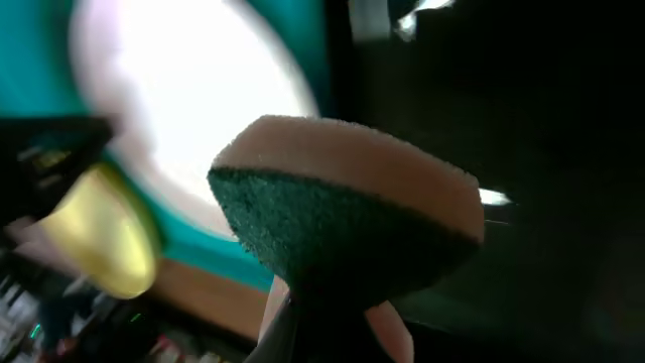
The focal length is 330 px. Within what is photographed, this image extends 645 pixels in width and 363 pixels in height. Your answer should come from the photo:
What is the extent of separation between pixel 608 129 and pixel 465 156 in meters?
0.06

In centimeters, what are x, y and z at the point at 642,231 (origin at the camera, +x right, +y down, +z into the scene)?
(14.4, 2.3, 14.5)

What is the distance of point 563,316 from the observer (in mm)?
186

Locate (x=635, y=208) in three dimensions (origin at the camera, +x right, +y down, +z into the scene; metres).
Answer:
(0.138, 0.012, 0.141)

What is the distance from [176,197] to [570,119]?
0.28m

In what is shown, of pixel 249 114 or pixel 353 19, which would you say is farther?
pixel 249 114

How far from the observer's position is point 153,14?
20.4 centimetres

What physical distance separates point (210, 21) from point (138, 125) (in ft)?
0.41

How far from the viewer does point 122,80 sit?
248mm

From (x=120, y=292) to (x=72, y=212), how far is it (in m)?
0.12

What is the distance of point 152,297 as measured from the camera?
1.593 ft

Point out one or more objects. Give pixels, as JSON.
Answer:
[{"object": "sponge", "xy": [343, 203]}]

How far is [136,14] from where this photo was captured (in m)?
0.21

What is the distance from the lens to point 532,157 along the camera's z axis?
149 millimetres

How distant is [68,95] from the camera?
0.29 m

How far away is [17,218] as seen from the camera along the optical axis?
0.616 ft

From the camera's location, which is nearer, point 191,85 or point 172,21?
point 172,21

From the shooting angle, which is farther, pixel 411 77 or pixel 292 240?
pixel 411 77
